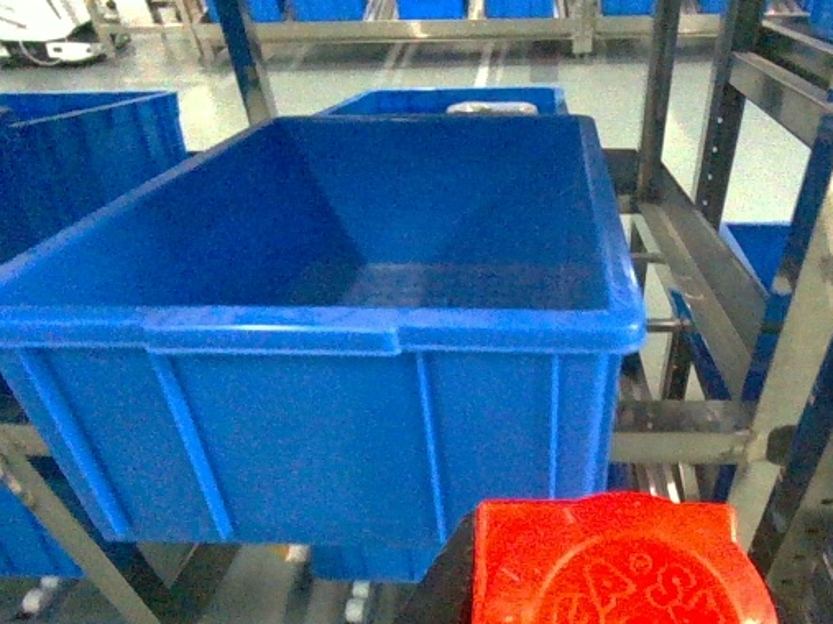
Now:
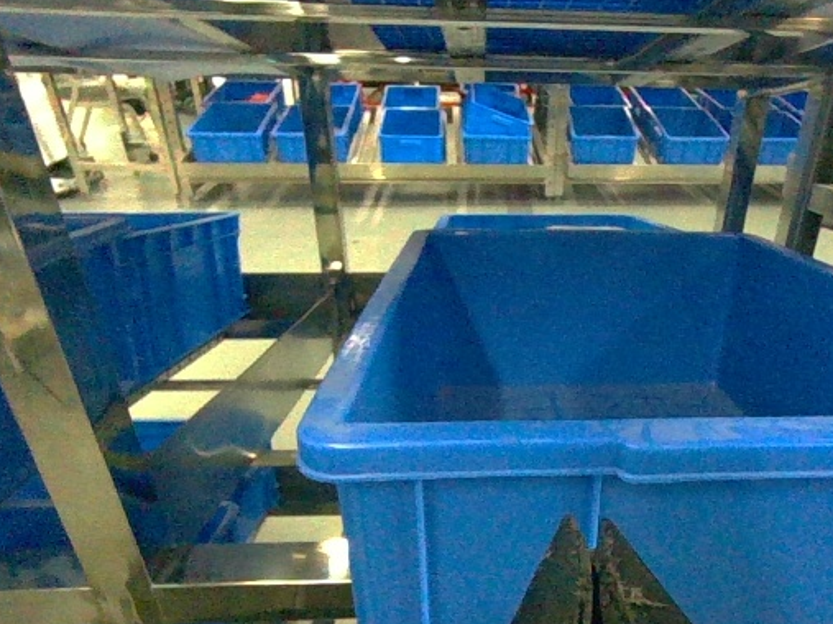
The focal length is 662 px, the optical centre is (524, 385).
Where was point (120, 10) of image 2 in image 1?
out of view
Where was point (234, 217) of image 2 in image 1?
[171, 95]
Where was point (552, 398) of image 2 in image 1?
[403, 275]
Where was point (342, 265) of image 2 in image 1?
hidden
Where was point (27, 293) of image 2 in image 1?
out of view
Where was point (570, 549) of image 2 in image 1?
on the gripper
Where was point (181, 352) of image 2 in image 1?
hidden
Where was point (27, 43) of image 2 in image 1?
out of view
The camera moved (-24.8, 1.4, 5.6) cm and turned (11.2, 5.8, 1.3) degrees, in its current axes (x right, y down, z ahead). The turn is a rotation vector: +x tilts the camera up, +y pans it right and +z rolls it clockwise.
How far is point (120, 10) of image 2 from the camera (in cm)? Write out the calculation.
Match in image 1: out of view, so can't triangulate
Depth by eye ≈ 48.2 cm
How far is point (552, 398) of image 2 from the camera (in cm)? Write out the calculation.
Match in image 1: (403, 275)
Lens distortion: small
Corrected for the turn = (403, 275) rotated by (-11.2, -5.8, -1.3) degrees = (333, 408)
Shift in x = 333 - 552 = -219 px
Pixels from centre = 333 - 524 = -191 px
Depth = (focal length * move right - pixels from centre * move ahead) / shift = (662 * (-24.8) - (-191) * 5.6) / (-219) = (-16417.6 - (-1069.6)) / (-219) = -15348 / (-219) = 70.1 cm
